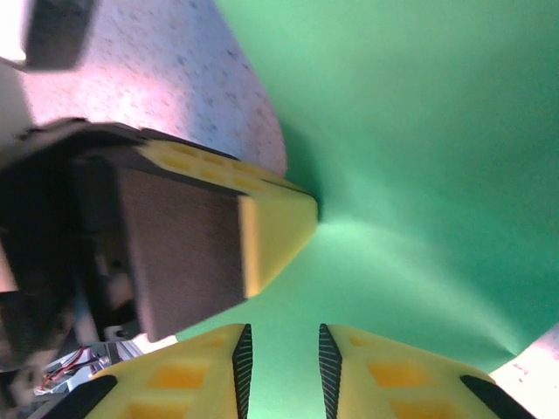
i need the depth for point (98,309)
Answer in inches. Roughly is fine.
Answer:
4 inches.
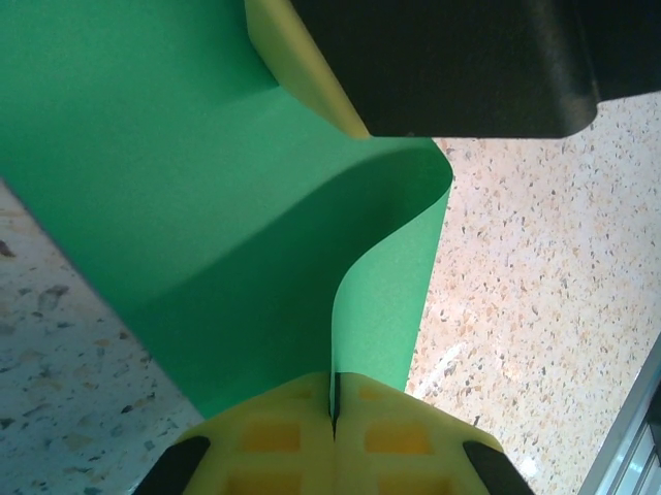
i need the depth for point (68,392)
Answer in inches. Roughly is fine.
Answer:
3 inches.
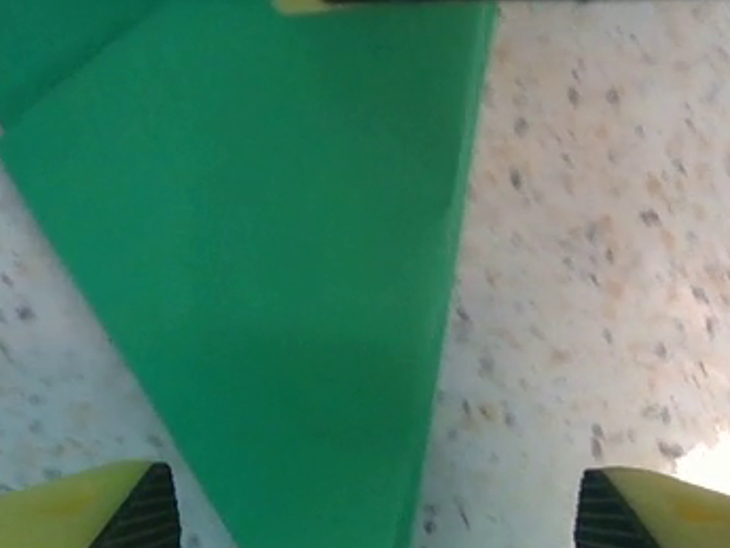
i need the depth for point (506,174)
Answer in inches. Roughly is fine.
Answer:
5 inches.
